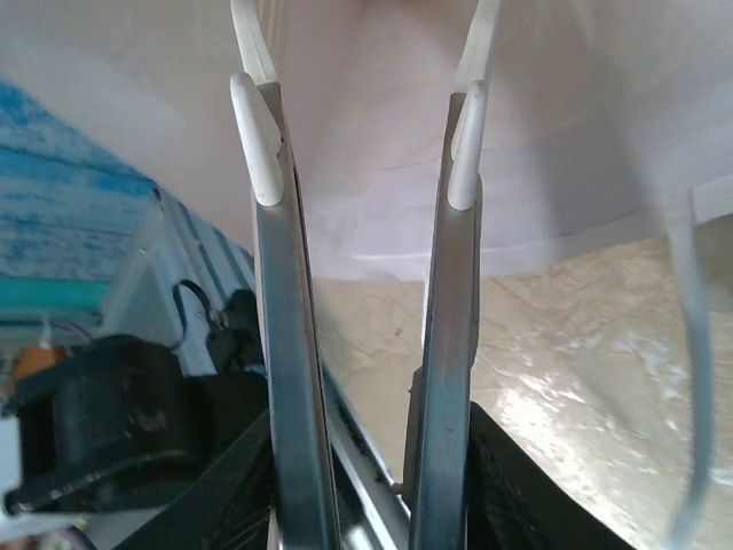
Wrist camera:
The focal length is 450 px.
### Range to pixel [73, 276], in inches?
21.3

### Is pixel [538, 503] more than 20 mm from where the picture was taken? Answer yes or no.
yes

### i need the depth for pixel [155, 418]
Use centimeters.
22.3

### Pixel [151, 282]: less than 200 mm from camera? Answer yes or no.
no

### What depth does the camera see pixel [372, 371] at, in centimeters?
27.3

